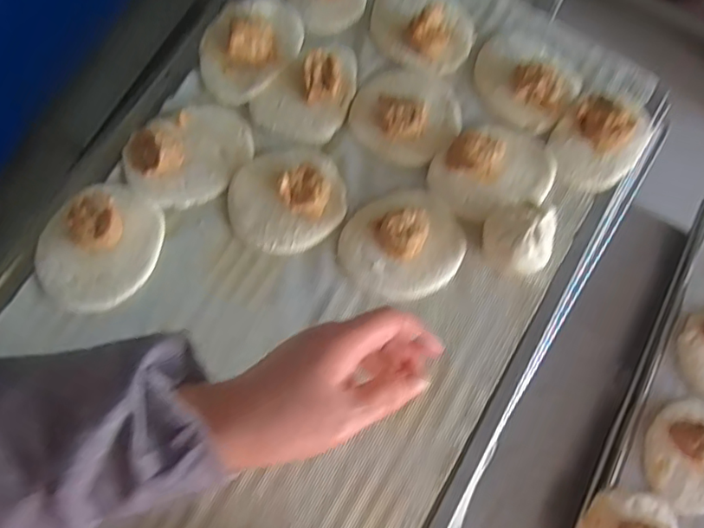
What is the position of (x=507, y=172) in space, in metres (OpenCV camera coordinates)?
(0.135, -0.080, 0.496)

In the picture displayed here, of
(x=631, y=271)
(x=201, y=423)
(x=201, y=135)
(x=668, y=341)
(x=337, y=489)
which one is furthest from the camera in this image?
(x=631, y=271)

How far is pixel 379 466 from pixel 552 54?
1.294 feet

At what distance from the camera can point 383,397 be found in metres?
0.316

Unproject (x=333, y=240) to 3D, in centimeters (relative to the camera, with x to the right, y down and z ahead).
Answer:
(-1.6, -2.0, 48.0)

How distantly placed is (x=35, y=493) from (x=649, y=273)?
0.617 meters

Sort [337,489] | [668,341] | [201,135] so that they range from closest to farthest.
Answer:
[337,489] → [201,135] → [668,341]

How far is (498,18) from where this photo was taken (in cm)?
53.0

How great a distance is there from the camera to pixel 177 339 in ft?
1.045

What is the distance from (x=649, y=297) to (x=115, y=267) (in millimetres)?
550

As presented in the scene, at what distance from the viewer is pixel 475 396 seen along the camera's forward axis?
0.458 metres

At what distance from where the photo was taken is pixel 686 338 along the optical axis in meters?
0.562

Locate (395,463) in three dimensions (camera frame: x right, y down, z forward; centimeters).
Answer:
(3.3, 15.4, 44.1)

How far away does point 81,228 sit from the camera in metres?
0.435

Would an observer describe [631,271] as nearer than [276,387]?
No

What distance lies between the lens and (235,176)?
0.480m

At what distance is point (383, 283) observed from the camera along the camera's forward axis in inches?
18.52

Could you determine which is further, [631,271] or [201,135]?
[631,271]

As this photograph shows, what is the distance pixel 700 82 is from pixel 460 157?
58.96 inches

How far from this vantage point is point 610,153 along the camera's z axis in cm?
50.0

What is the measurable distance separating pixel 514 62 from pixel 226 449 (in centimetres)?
41.9

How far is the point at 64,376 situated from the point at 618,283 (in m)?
0.578

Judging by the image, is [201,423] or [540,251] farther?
[540,251]
